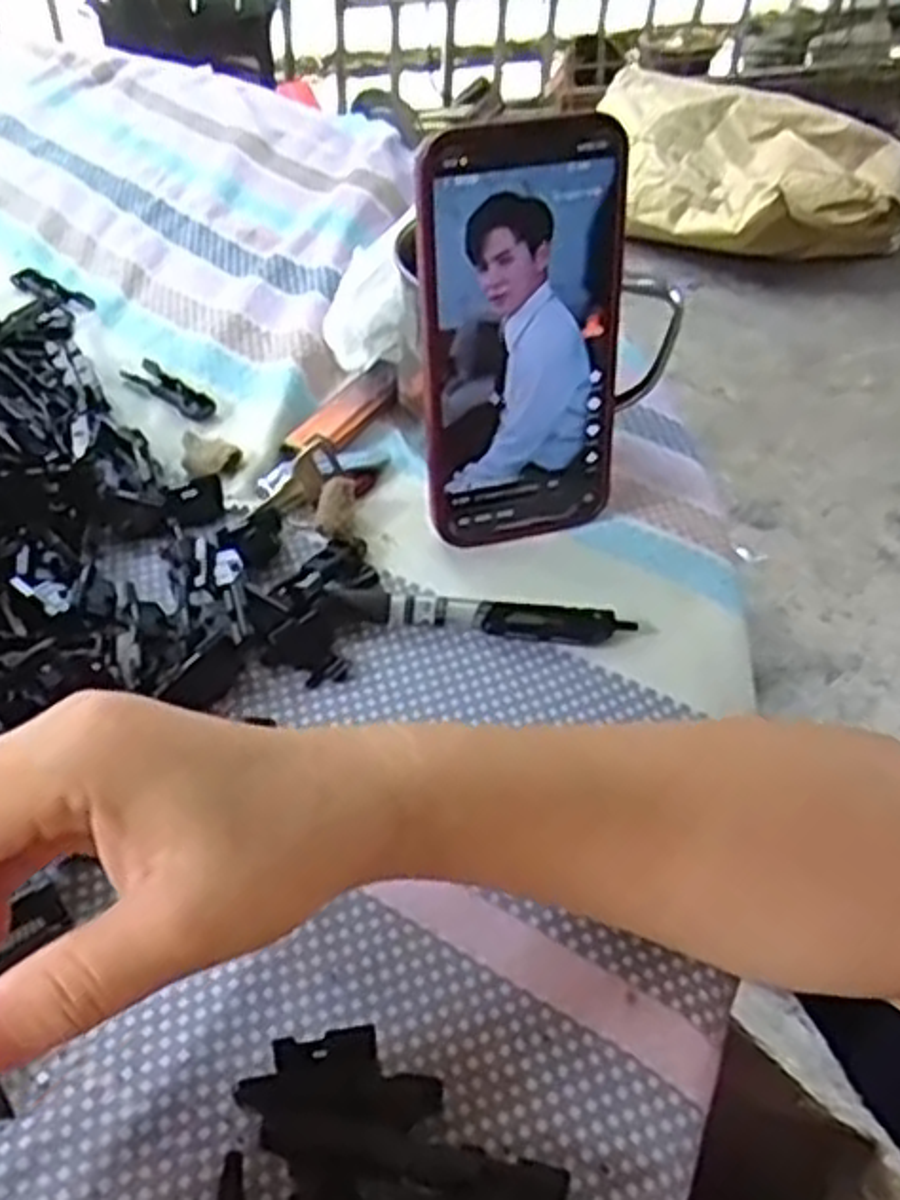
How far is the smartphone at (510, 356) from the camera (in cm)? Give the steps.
Opposite edges: (521, 119), (521, 536)
Actual span across the view ≈ 15.6 cm
Apparent span = 536 - 119 = 417 px
Focal length ≈ 1080 px
Depth = focal length · actual span / apparent span = 1080 · 15.6 / 417 = 40.4 cm
